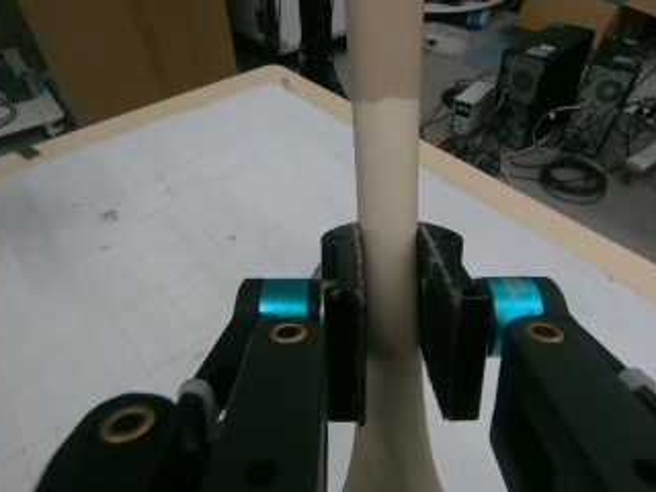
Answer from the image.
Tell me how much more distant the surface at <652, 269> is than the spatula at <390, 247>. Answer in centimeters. 32.5 cm
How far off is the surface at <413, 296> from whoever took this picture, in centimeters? 10.3 cm
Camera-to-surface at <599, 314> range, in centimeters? 38.5 cm
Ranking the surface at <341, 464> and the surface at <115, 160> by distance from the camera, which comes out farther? the surface at <115, 160>
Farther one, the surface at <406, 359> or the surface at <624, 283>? the surface at <624, 283>
